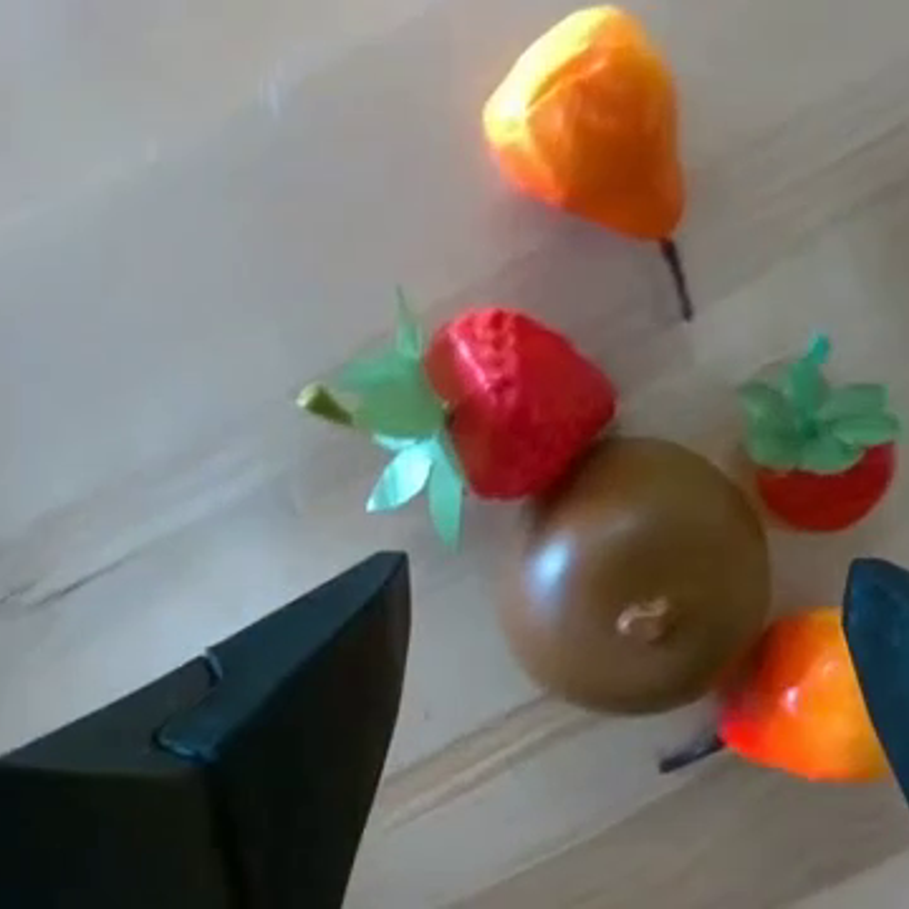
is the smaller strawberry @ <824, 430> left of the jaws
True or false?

false

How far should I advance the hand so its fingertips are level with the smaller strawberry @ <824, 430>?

That'd be 4.0cm.

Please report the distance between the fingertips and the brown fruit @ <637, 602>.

Distance is 2.1cm.

